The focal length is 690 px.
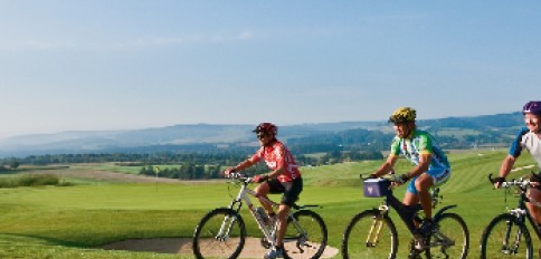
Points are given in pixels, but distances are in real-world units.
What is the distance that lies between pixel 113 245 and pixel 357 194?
3021 centimetres

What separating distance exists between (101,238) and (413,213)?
1831 cm

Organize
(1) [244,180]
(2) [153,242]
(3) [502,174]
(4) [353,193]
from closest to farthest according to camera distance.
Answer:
(3) [502,174]
(1) [244,180]
(2) [153,242]
(4) [353,193]

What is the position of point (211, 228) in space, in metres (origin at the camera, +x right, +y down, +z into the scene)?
(-1.22, 2.08, 14.57)

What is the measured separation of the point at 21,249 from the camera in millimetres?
18622

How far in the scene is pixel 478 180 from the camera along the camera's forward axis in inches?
2855

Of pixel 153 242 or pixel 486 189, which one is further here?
pixel 486 189

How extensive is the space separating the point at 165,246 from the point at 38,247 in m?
7.47

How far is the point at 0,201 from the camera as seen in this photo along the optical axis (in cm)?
5005

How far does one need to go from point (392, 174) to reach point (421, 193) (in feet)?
2.15

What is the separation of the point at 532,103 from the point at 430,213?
291 cm

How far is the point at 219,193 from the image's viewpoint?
5683 cm

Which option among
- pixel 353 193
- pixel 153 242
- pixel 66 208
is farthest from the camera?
pixel 353 193

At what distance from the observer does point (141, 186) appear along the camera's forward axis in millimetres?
67518

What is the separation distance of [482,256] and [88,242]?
19.6m

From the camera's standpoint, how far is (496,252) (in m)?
11.5

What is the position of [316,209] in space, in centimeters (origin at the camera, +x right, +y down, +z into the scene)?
(252, 431, 3692)

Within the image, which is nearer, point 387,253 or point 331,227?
point 387,253

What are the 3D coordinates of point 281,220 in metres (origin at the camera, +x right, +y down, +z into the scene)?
(0.23, 1.89, 14.22)

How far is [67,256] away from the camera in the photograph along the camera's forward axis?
1646 cm

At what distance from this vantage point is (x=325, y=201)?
48418 mm

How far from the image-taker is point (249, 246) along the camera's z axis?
27.5 metres

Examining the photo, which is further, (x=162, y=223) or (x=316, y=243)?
(x=162, y=223)
